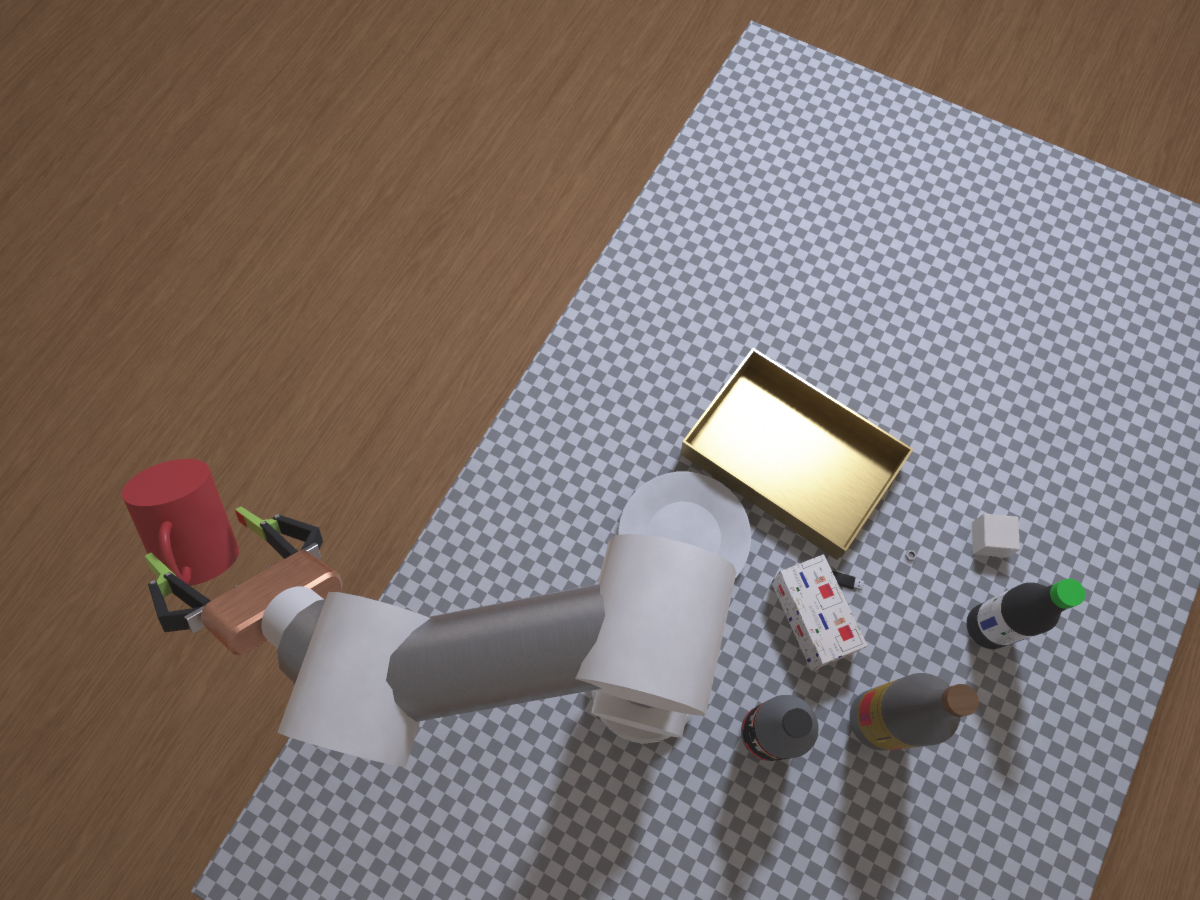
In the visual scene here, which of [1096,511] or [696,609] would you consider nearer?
[696,609]

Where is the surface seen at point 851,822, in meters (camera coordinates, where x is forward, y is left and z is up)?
(1.127, -0.310, -0.459)

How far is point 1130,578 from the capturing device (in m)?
1.223

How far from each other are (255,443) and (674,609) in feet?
5.754

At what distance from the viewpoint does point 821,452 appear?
4.226 feet

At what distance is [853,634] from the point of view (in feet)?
3.718

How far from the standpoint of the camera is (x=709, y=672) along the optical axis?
0.676m

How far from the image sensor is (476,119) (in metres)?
2.489

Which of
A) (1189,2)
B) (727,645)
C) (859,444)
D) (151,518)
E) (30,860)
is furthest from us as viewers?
(1189,2)

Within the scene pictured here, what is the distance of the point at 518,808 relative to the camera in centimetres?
113.9

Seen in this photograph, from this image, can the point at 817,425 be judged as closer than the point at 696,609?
No

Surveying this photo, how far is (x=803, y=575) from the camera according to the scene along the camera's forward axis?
1.159 metres

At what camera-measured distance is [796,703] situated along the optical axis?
101.8 cm

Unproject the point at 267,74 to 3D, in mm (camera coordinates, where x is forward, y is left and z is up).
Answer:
(2554, 929, 1049)

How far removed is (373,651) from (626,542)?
210 millimetres

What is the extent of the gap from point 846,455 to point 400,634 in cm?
77.7

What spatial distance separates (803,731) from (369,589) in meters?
1.312
